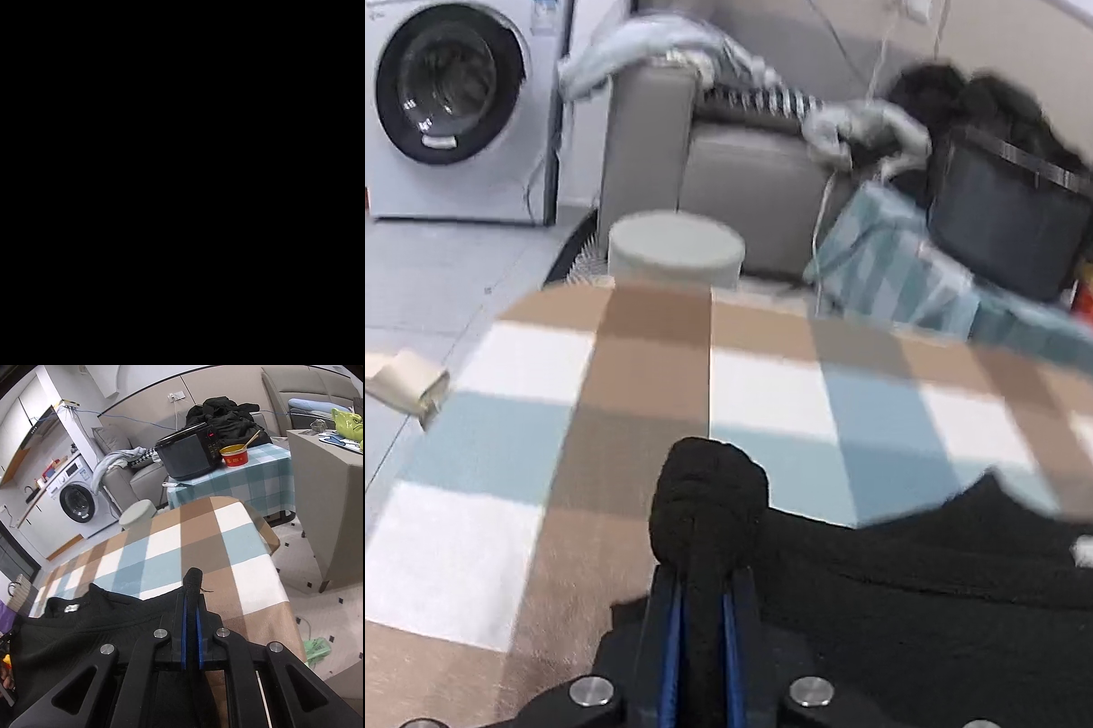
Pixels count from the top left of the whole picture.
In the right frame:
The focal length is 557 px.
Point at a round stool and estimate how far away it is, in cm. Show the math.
Pixel: (677, 248)
Edges: (609, 245), (745, 251)
Size in the image = √((745 − 609)² + (251 − 245)²) = 136 px
Real size ≈ 29.3 cm
Depth = focal length × real size / size in the image = 557 × 29.3 / 136 = 120.0 cm
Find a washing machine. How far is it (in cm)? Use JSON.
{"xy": [456, 108], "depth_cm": 128.1}
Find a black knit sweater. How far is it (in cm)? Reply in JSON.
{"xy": [1032, 658], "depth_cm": 18.5}
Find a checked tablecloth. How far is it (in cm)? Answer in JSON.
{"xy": [789, 397], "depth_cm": 31.5}
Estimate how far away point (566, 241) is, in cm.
155.9
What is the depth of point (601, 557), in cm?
21.8
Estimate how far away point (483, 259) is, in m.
1.420
